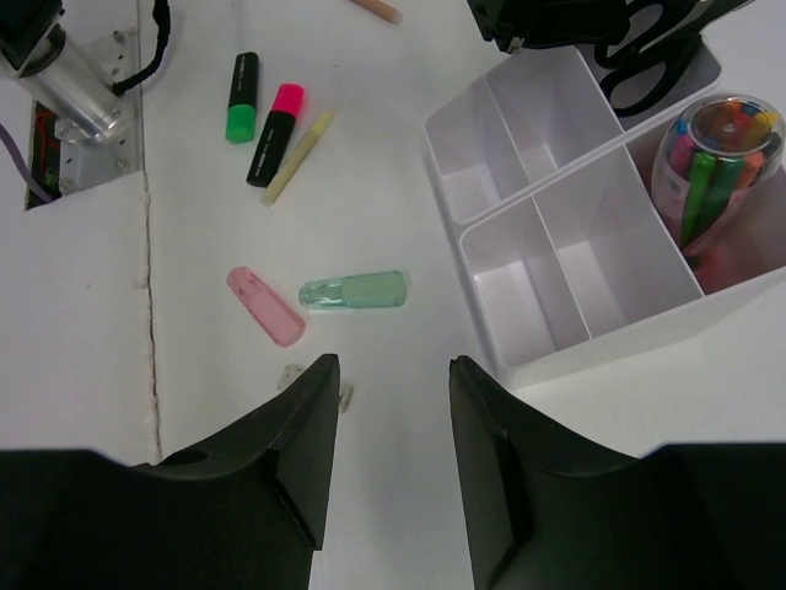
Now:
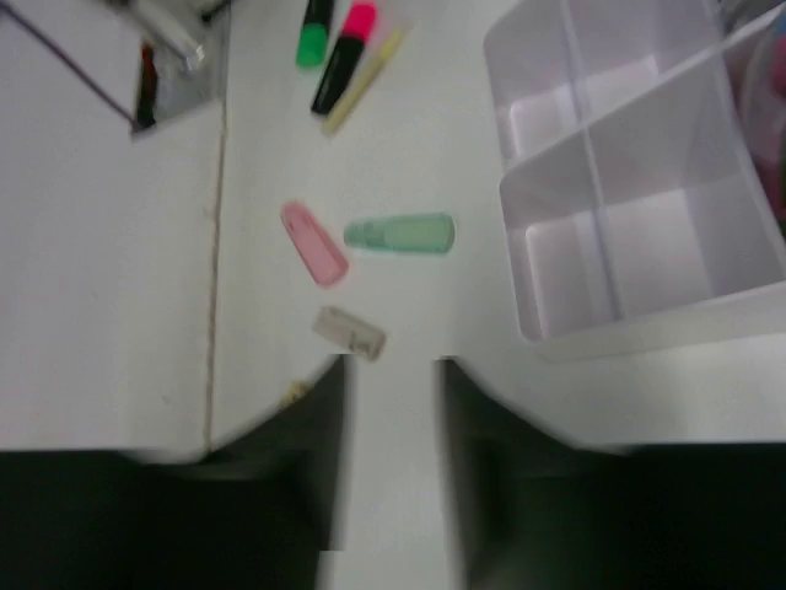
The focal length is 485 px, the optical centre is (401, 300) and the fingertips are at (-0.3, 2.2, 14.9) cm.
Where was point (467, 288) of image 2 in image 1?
[426, 336]
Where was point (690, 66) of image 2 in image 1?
[608, 152]
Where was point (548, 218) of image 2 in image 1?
[489, 268]
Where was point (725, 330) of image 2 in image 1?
[647, 343]
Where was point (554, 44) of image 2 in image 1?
[476, 130]
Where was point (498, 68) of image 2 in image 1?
[436, 146]
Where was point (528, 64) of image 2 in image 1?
[458, 145]
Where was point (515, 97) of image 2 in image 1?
[446, 171]
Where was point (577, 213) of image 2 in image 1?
[511, 263]
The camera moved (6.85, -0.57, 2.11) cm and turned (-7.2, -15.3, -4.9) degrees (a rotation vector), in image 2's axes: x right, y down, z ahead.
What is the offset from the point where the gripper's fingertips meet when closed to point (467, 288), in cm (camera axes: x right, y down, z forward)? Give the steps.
Same point in image 1: (426, 336)
Lens distortion: small
With the camera's turn undone = (426, 336) rotated by (7.2, 15.3, 4.9) degrees = (560, 283)
Shift in x = 560 - 467 = 93 px
Pixels from centre = 560 - 401 = 159 px
Depth = (focal length * move right - pixels from centre * move ahead) / shift = (485 * 6.85 - 159 * 2.11) / 93 = (3322.25 - 335.49) / 93 = 2986.76 / 93 = 32.1 cm
Right of the camera = (x - centre x) * depth / focal length = (467 - 401) * 32.1 / 485 = 4.4 cm
Down from the camera = (y - centre y) * depth / focal length = (288 - 300) * 32.1 / 485 = -0.8 cm
Offset = (right, down, depth) - fingertips = (4.4, -0.8, 32.1) - (-0.3, 2.2, 14.9) = (4.7, -3.0, 17.2) cm
Between the fingers? no
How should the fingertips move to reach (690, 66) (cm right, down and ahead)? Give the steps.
Same point in image 1: (608, 152)
Lens distortion: small
With the camera's turn undone = (608, 152) rotated by (7.2, 15.3, 4.9) degrees = (822, 77)
Shift in x = 822 - 690 = 132 px
Pixels from centre = 822 - 401 = 421 px
Depth = (focal length * move right - pixels from centre * move ahead) / shift = (485 * 6.85 - 421 * 2.11) / 132 = (3322.25 - 888.31) / 132 = 2433.94 / 132 = 18.4 cm
Right of the camera ≈ 11.1 cm
Down from the camera ≈ -9.0 cm
Offset = (right, down, depth) - fingertips = (11.1, -9.0, 18.4) - (-0.3, 2.2, 14.9) = (11.4, -11.2, 3.5) cm
Between the fingers? no
